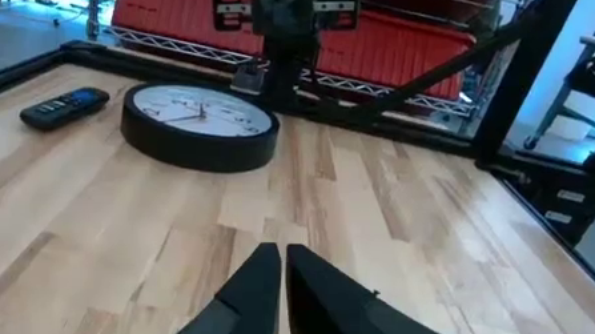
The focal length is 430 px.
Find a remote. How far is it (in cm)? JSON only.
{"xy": [77, 103], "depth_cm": 59.9}
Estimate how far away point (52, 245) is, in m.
0.354
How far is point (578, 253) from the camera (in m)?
0.548
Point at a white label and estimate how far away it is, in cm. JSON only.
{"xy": [566, 194], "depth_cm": 87.5}
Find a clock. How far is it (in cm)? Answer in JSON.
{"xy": [191, 125], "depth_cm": 57.3}
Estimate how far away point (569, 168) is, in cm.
86.5
